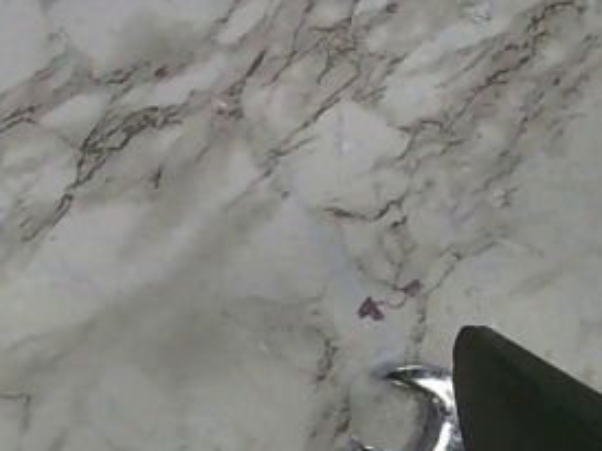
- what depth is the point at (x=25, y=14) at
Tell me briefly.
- Looking through the camera, the point at (x=25, y=14) is about 28.4 cm away.
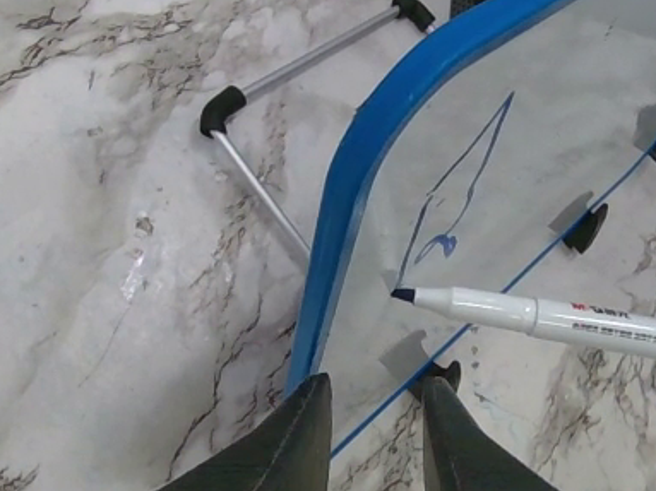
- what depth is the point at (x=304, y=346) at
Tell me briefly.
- Looking through the camera, the point at (x=304, y=346) is about 14.2 cm away.
